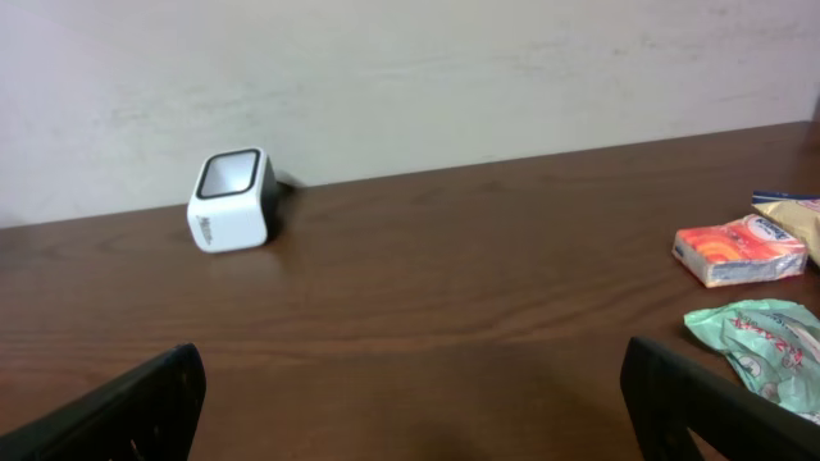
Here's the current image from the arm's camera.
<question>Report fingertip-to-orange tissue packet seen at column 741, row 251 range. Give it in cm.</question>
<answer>36.7 cm</answer>
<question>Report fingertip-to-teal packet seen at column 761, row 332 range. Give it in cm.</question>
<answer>27.6 cm</answer>
